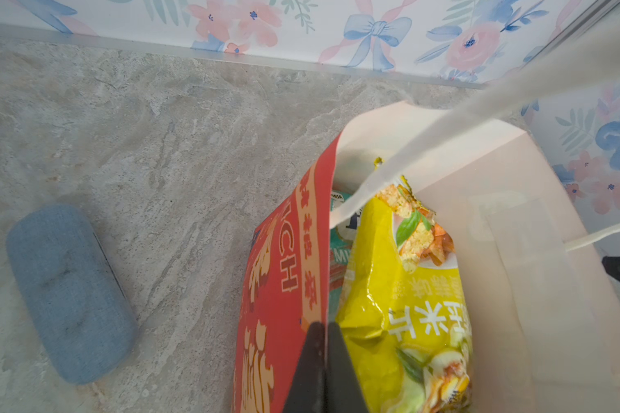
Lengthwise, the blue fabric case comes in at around 16 centimeters.
